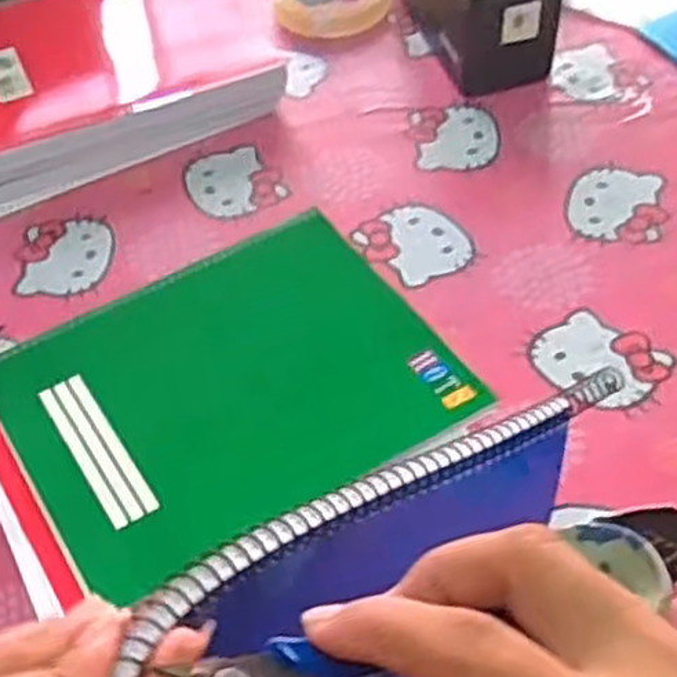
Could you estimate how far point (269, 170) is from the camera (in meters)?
0.78

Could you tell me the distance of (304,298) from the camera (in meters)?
0.62

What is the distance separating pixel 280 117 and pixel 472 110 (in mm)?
157

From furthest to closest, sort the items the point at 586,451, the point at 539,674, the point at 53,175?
1. the point at 53,175
2. the point at 586,451
3. the point at 539,674

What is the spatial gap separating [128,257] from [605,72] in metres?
0.42

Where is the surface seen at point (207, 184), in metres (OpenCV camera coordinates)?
(-0.103, -0.120, 0.772)

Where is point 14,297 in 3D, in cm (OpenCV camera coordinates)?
(-23.3, -3.0, 69.5)

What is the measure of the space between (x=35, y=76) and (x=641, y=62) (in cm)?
50.8

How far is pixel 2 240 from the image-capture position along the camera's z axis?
739 millimetres

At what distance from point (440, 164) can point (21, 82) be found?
0.35m

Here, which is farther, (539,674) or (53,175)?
(53,175)

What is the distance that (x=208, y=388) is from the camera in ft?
1.91

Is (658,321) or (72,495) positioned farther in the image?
(658,321)

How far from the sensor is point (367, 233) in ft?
2.39

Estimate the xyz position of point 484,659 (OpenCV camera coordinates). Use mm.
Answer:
(31, 69, 205)

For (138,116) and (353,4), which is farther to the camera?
(353,4)

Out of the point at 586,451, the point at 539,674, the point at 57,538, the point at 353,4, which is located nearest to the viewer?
the point at 539,674

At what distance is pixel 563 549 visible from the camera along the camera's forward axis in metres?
0.23

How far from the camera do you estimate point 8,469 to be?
543 mm

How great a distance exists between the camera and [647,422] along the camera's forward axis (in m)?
0.60

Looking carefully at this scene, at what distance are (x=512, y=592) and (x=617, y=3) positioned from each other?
81.1cm

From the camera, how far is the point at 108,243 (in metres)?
0.73

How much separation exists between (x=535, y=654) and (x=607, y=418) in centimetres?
41.8
